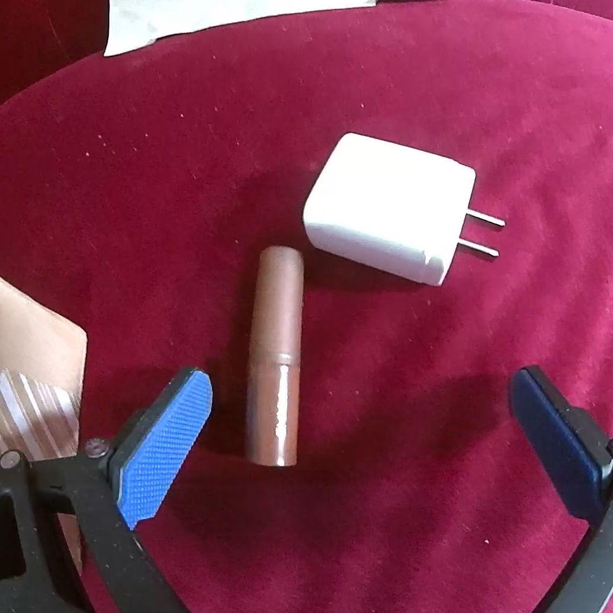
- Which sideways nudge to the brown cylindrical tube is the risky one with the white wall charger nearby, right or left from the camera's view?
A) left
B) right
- B)
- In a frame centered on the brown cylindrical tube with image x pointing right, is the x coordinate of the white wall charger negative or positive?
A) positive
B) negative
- A)
